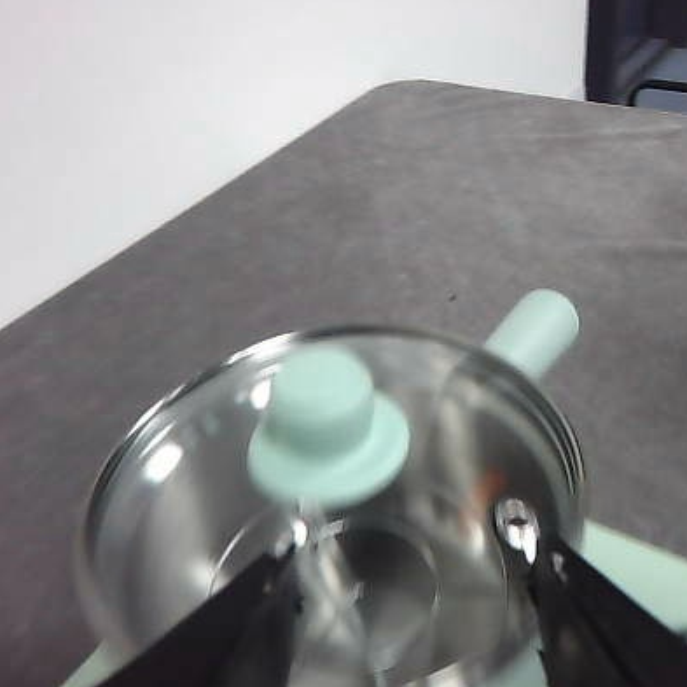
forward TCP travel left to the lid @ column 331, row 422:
0.101 metres.
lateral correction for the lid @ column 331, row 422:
Left.
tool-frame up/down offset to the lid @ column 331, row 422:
0.021 metres down.
